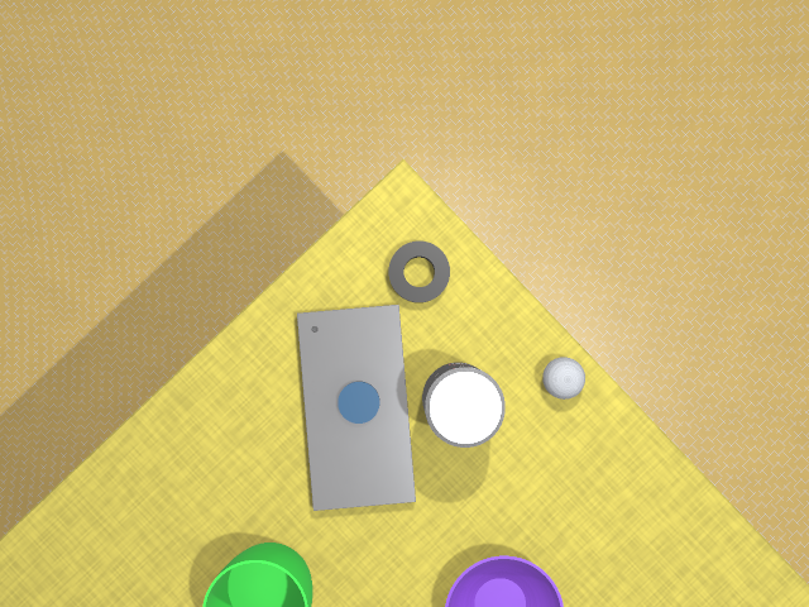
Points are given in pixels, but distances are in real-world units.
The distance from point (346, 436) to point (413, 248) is 0.204 m.
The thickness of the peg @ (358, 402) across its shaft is 0.043 m.
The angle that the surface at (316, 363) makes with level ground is 0°.
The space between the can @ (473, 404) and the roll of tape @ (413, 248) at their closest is 0.068 m.
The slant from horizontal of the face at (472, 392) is 0°.
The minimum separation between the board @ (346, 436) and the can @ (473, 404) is 0.016 m.
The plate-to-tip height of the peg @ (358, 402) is 0.008 m.
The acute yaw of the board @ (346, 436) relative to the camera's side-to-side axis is 85°.
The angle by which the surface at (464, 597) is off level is 46°.
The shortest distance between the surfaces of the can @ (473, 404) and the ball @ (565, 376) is 0.051 m.
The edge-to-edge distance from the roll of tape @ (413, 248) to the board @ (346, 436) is 0.008 m.
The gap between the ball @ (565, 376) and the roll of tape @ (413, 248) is 0.130 m.
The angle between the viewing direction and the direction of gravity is 1°.
